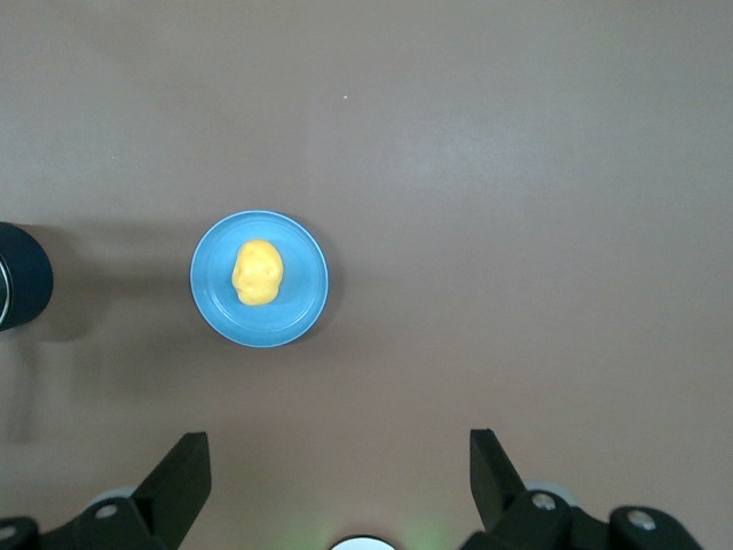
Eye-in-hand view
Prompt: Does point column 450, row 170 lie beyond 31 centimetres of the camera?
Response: Yes.

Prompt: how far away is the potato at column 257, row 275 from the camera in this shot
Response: About 59.3 centimetres.

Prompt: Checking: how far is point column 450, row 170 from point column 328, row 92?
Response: About 20.1 centimetres.

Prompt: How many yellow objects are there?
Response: There is one yellow object.

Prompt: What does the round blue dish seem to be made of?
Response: Smooth plastic

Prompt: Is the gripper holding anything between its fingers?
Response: No, nothing is held between the gripper's fingers.

